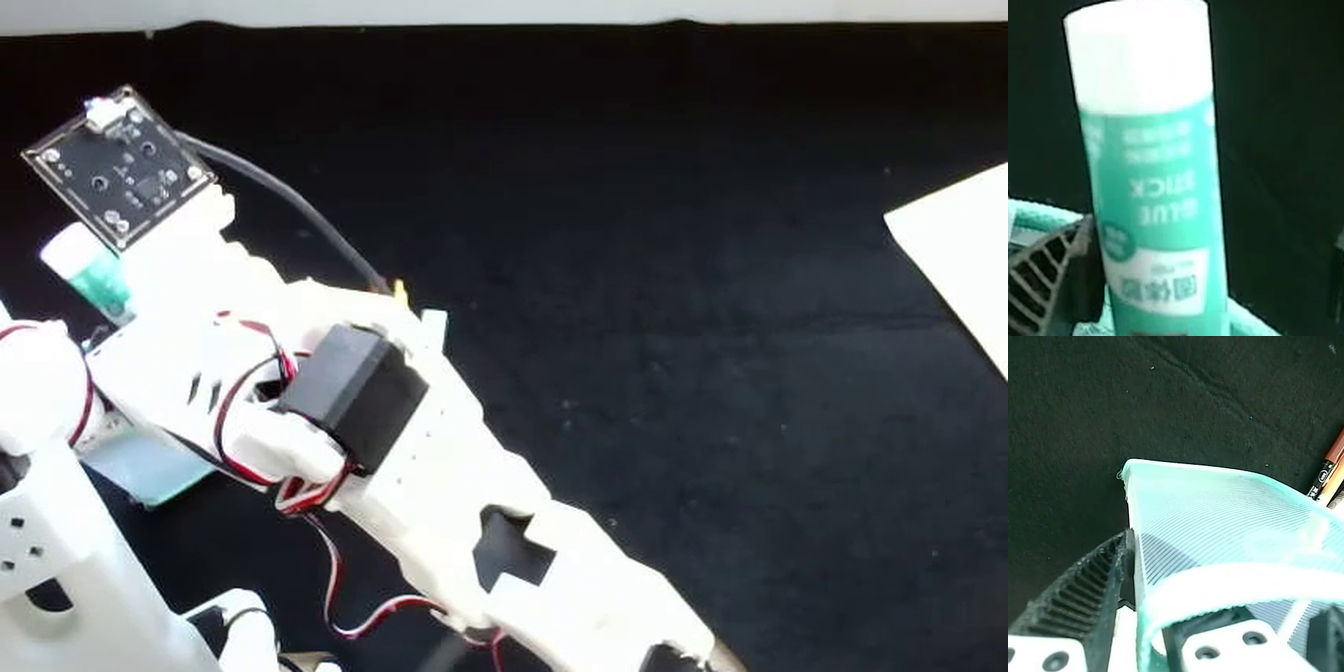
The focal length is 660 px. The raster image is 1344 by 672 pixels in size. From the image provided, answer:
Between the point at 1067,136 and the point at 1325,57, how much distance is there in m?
0.165

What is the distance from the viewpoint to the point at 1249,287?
1.141ft

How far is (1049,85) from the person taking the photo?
416 mm

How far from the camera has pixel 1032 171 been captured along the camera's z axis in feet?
1.291

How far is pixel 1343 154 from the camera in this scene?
0.374 meters

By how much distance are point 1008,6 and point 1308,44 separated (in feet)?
0.679

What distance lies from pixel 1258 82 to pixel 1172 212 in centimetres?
29.0

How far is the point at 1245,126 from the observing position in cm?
38.8

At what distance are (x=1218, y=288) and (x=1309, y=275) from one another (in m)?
0.221

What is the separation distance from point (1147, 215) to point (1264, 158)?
10.39 inches

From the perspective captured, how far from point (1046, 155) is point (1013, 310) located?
297mm

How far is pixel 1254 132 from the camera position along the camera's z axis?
1.267ft

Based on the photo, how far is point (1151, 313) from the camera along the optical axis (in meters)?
0.127

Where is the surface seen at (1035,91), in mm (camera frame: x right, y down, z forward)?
(-90, -49, 416)

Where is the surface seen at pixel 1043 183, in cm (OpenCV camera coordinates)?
(-7.9, 0.9, 38.9)

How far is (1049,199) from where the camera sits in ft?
1.260

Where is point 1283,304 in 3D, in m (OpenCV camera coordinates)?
(0.054, 0.069, 0.342)

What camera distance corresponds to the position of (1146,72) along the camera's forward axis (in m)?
0.118

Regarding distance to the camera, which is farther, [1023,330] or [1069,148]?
[1069,148]
